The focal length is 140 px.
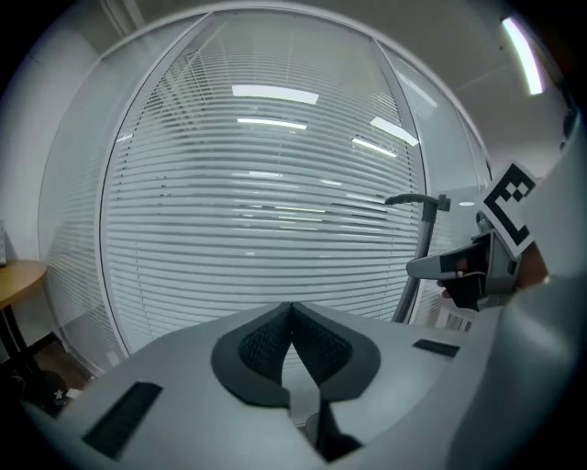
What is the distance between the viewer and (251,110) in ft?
0.867

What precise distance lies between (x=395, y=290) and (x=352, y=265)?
0.224 meters

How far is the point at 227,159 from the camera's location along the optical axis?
0.267m

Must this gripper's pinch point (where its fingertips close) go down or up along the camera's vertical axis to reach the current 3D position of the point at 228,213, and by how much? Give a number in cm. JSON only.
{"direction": "up", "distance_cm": 9.8}

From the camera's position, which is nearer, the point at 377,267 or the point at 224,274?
the point at 224,274

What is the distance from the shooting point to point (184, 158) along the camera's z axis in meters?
0.246

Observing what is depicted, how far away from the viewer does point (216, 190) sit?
0.869 ft

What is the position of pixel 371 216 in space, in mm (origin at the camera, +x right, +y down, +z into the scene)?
(208, -49, 338)

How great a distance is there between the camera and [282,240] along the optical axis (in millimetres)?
294

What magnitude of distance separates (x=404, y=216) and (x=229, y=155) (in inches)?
20.23

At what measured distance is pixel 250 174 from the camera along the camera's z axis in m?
0.276

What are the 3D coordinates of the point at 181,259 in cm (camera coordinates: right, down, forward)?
(-24.9, 5.4, 25.4)

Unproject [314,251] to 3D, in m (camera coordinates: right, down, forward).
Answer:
(0.046, 0.039, 0.308)

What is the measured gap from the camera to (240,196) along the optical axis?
0.907ft

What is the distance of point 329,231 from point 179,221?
1.115 ft

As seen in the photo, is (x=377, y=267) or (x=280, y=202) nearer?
(x=280, y=202)

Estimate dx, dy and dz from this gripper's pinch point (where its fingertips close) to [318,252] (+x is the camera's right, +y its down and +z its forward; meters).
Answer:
(0.049, -0.012, 0.200)

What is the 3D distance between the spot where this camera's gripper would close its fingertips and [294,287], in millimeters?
203

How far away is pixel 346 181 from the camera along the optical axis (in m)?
0.316

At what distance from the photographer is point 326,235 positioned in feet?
1.024

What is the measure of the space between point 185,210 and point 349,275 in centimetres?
41.8

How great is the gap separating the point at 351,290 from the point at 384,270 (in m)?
0.126

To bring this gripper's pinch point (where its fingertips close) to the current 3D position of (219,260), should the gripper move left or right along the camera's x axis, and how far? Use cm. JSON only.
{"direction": "left", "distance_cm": 16.5}

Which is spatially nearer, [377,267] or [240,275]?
[240,275]

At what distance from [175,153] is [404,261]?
717 millimetres
